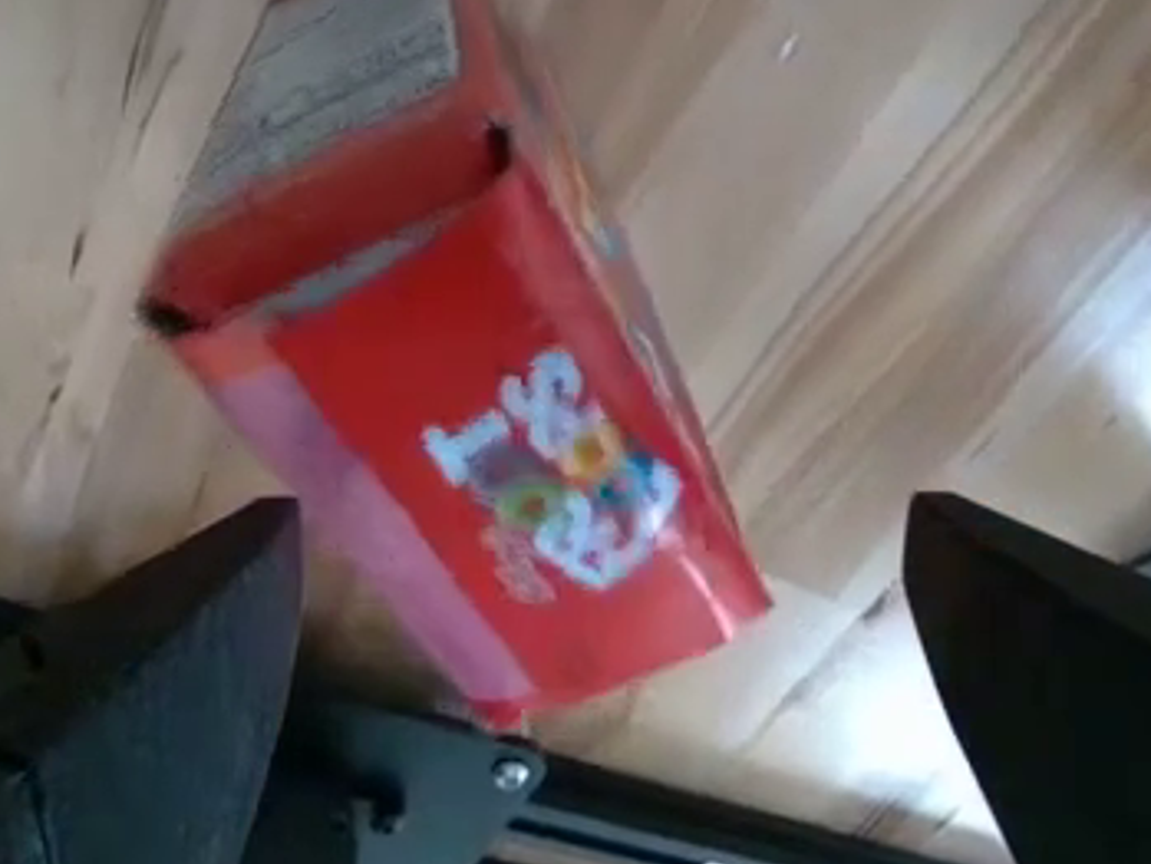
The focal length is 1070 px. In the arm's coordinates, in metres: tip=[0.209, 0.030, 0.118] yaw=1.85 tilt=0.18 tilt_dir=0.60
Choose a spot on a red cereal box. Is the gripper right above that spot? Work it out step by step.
Red cereal box: pixel (463, 450)
Spot straight below the gripper: (615, 522)
Error right in the picture ≈ -0.016 m
Error up in the picture ≈ 0.010 m
Picture right, in the arm's axes = (cos(yaw), sin(yaw)) = (cos(1.85), sin(1.85)) = (-0.276, 0.961)
Picture up, in the arm's axes = (-sin(yaw), cos(yaw)) = (-0.961, -0.276)
Move = error right × picture right + error up × picture up = -0.016 × (-0.276, 0.961) + 0.010 × (-0.961, -0.276) = (-0.005, -0.018) m
New position = tip + move = (0.209, 0.030) + (-0.005, -0.018) = (0.204, 0.012) m
Length of the move = √((-0.005)² + (-0.018)²) = 0.019 m
Lined up (within 0.02 m)? 0.019 < 0.02, so yes
